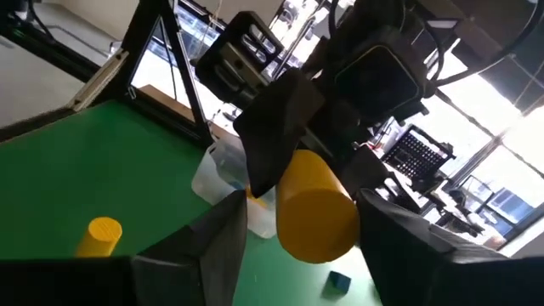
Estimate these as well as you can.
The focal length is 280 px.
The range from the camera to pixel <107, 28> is 115.5 in.
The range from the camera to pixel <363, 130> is 7.7 in.
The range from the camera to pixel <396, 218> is 3.1 in.
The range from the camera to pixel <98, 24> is 114.7 in.
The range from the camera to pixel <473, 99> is 133.4 in.
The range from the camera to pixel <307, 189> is 3.8 in.
